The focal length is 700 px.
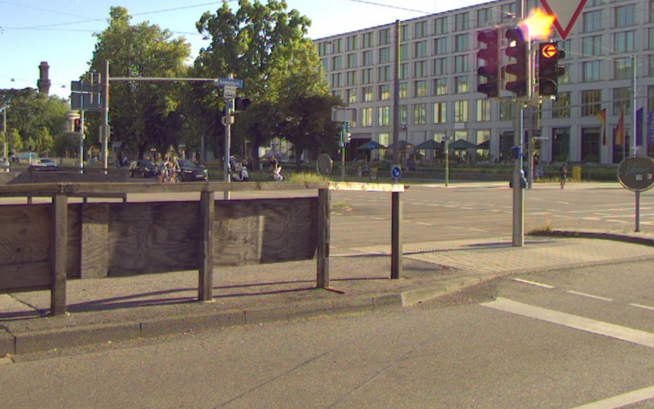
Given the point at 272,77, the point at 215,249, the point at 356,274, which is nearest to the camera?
the point at 215,249

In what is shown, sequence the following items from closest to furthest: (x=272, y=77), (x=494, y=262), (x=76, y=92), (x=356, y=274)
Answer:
1. (x=356, y=274)
2. (x=494, y=262)
3. (x=76, y=92)
4. (x=272, y=77)

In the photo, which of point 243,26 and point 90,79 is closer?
point 90,79

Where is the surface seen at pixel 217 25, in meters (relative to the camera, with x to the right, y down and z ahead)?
(-10.13, -15.92, 63.24)

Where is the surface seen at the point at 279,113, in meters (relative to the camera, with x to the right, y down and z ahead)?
(-4.22, -7.57, 60.51)

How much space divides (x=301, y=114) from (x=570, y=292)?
176 feet

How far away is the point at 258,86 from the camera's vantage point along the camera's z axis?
2428 inches

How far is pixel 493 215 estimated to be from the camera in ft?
59.8

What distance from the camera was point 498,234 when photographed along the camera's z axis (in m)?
13.1

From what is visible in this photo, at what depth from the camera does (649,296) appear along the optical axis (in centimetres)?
829

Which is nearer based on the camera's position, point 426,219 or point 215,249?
point 215,249

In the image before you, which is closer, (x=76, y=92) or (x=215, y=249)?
(x=215, y=249)

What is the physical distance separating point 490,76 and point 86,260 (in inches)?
315

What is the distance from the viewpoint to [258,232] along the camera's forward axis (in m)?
6.93

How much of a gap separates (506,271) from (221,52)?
6180cm

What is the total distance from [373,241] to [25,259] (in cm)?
734

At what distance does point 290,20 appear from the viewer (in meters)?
67.7

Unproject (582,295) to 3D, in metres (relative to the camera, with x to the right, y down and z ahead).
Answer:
(2.67, 0.92, 8.21)

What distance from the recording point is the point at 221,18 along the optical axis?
6294 cm

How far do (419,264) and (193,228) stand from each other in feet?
12.8

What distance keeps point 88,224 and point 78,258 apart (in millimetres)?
282

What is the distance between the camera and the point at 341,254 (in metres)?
10.1

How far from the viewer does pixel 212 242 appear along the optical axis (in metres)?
6.54
